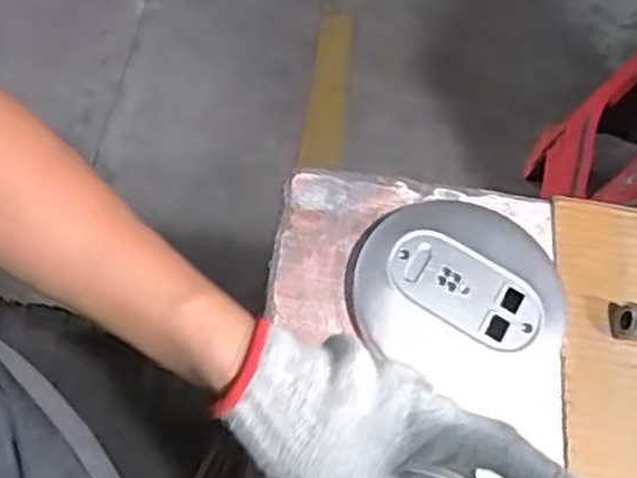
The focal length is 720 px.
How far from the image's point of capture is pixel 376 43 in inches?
53.53

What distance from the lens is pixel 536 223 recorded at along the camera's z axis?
52.0cm

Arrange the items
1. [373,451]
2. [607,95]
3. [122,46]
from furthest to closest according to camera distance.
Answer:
[122,46] > [607,95] > [373,451]

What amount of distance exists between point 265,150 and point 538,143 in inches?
18.71

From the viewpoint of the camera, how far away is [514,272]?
18.81 inches

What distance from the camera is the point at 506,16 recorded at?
143.3cm

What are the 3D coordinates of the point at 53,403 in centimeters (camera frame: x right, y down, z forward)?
(-18.3, 11.3, 48.8)

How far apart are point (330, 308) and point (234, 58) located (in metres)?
1.011

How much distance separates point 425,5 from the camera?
133.4 cm

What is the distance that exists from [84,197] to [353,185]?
0.660ft

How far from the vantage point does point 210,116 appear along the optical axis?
1355 millimetres

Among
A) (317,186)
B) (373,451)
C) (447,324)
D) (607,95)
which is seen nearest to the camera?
(373,451)

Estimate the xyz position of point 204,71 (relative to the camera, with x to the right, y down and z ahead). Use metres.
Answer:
(-0.220, -0.324, 1.383)

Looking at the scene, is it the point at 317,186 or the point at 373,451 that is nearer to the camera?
the point at 373,451

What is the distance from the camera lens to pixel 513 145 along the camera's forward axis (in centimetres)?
132.7

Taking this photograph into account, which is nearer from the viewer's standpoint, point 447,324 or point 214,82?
point 447,324

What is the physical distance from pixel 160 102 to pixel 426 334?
1024 mm

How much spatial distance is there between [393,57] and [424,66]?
0.058 m

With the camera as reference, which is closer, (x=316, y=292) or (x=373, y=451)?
(x=373, y=451)

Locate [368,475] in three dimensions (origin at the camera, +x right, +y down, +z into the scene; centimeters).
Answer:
(2.2, 10.5, 32.7)

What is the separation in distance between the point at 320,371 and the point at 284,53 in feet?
3.667

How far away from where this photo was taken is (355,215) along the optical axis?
0.506 m

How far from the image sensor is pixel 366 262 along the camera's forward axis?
1.562 feet
